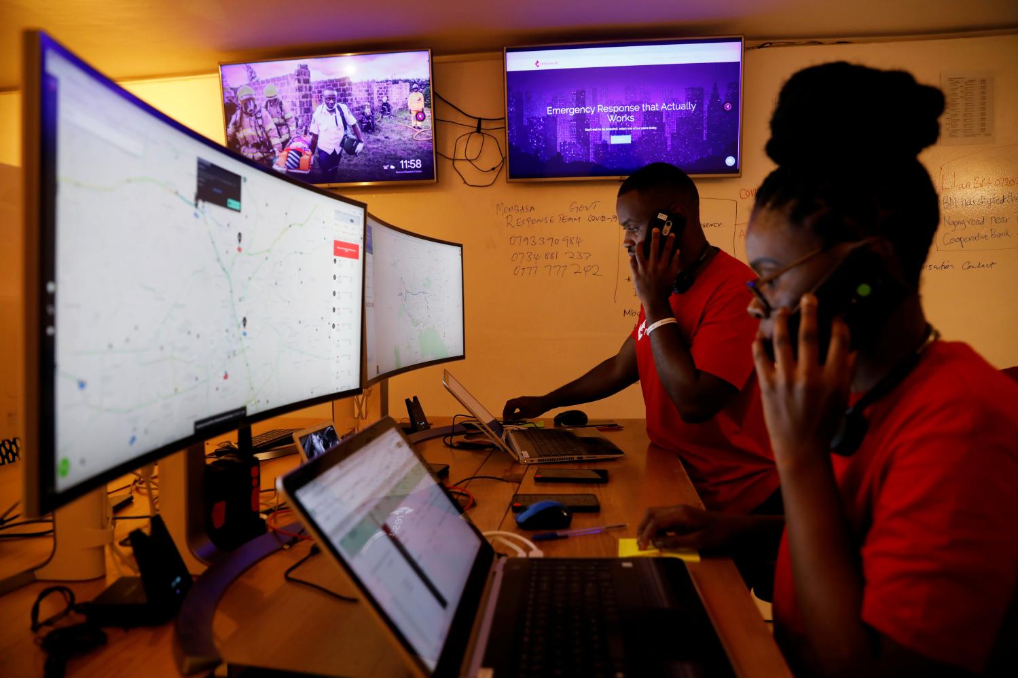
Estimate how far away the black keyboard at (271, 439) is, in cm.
149.7
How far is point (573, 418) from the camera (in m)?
1.822
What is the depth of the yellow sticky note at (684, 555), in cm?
84.9
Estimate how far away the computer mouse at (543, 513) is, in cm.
94.4
